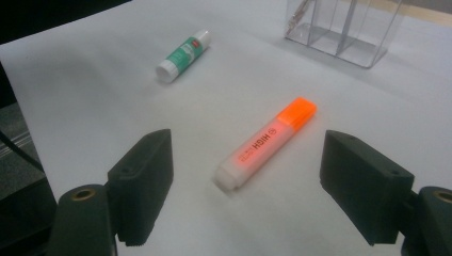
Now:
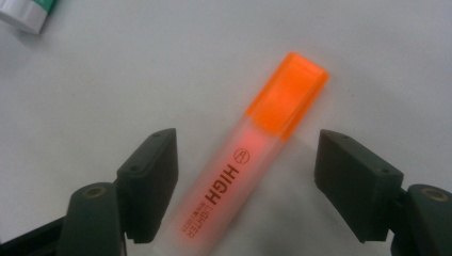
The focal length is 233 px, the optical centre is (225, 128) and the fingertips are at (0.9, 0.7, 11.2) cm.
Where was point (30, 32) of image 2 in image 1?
[166, 81]
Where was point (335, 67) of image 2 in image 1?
[321, 107]
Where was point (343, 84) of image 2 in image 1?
[325, 115]
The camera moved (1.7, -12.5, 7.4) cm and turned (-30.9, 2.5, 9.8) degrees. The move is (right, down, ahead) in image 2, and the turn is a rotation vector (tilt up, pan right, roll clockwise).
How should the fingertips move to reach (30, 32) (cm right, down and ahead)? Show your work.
In image 1: (166, 81)
Lens distortion: small
Without the rotation = (166, 81) rotated by (30.9, -2.5, -9.8) degrees = (112, -68)
Parallax in y = -68 - 32 = -100 px
Pixels from centre = -68 - 128 = -196 px
Depth = (focal length * move down - pixels from centre * move ahead) / parallax = (233 * (-12.5) - (-196) * 7.4) / (-100) = (-2912.5 - (-1450.4)) / (-100) = -1462.1 / (-100) = 14.6 cm
Right of the camera ~ -12.4 cm
Down from the camera ~ -6.1 cm
Offset = (right, down, depth) - fingertips = (-12.4, -6.1, 14.6) - (0.9, 0.7, 11.2) = (-13.3, -6.8, 3.4) cm
Is that point where the fingertips would close? no
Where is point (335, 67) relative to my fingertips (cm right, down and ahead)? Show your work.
In image 1: (321, 107)
Lens distortion: small
Without the rotation = (321, 107) rotated by (30.9, -2.5, -9.8) degrees = (313, -60)
Parallax in y = -60 - 67 = -127 px
Pixels from centre = -60 - 128 = -188 px
Depth = (focal length * move down - pixels from centre * move ahead) / parallax = (233 * (-12.5) - (-188) * 7.4) / (-127) = (-2912.5 - (-1391.2)) / (-127) = -1521.3 / (-127) = 12.0 cm
Right of the camera = (x - centre x) * depth / focal length = (335 - 225) * 12.0 / 233 = 5.7 cm
Down from the camera = (y - centre y) * depth / focal length = (67 - 128) * 12.0 / 233 = -3.1 cm
Offset = (right, down, depth) - fingertips = (5.7, -3.1, 12.0) - (0.9, 0.7, 11.2) = (4.8, -3.8, 0.8) cm
Is that point where the fingertips would close? no
